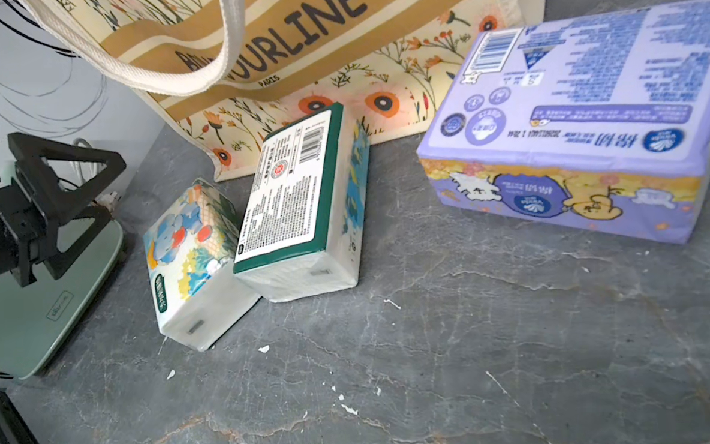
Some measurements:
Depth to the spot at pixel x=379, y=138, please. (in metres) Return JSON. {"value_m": 0.385}
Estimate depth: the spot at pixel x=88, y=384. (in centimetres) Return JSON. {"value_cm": 42.5}
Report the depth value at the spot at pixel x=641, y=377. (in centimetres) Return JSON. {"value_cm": 19.5}
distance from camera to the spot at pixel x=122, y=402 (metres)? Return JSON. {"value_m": 0.378}
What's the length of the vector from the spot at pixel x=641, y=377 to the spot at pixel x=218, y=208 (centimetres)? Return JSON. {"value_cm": 33.6}
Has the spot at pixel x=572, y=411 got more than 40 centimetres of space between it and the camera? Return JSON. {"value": false}
